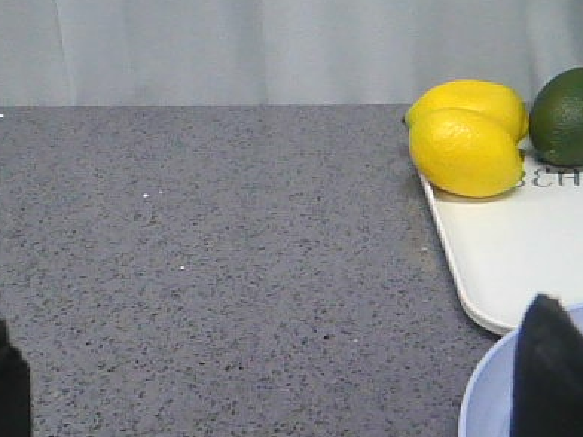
[INFO] more remote of pixel (500, 118) and pixel (119, 299): Pixel (500, 118)
[INFO] nearer to lens (pixel (555, 168) / pixel (127, 327)): Pixel (127, 327)
[INFO] direct distance pixel (127, 327)–pixel (200, 82): 0.342m
[INFO] camera distance pixel (200, 82) minus pixel (494, 394): 0.365m
[INFO] distance camera to pixel (167, 350): 0.388m
[INFO] distance pixel (119, 299) to pixel (555, 168): 0.344m
